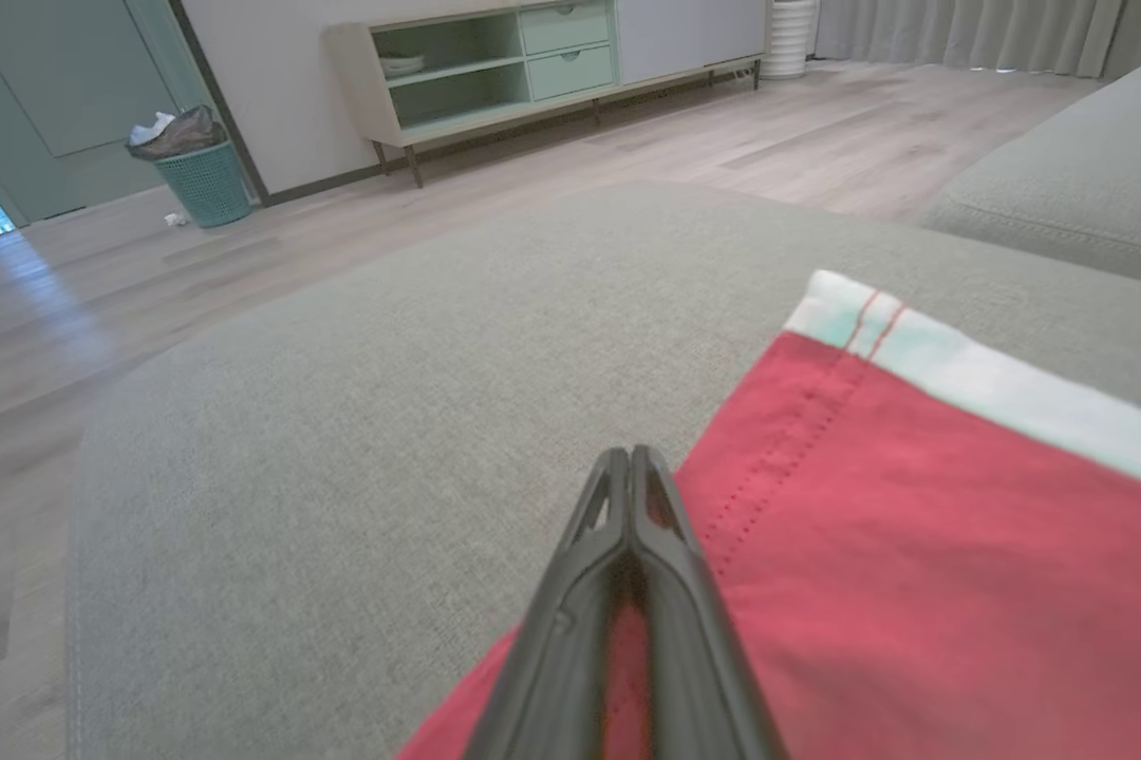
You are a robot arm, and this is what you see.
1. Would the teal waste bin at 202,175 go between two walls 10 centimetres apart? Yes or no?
No
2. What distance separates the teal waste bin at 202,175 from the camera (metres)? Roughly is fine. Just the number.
1.66
